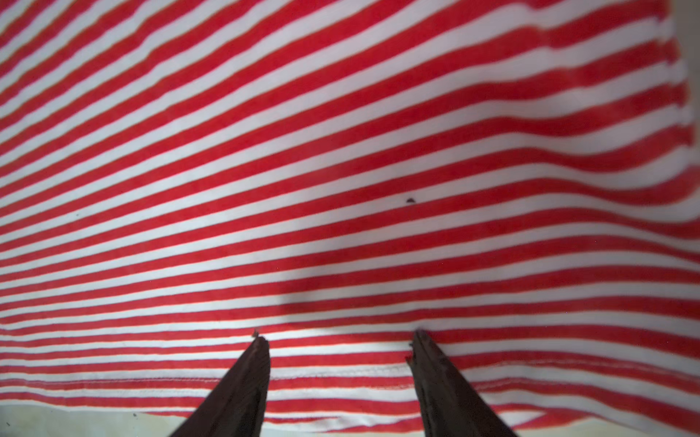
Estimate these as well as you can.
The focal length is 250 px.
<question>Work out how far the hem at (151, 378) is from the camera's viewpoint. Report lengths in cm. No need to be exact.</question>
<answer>~15 cm</answer>
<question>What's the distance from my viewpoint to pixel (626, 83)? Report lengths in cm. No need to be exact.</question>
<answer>~7 cm</answer>
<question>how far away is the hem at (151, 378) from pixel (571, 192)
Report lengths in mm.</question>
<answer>~229 mm</answer>
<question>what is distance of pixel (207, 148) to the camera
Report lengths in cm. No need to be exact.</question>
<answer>~10 cm</answer>
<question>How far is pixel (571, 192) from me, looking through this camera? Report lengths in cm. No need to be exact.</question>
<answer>~8 cm</answer>
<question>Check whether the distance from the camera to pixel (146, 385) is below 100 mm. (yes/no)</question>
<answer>no</answer>
